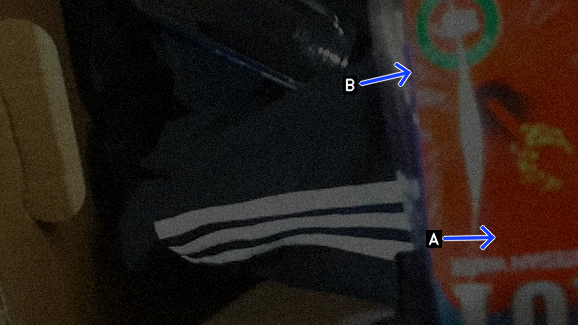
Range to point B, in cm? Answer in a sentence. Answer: It's 13.4cm away.
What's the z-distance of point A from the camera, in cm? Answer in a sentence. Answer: It's 13.0cm away.
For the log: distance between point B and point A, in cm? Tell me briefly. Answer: About 3.5cm.
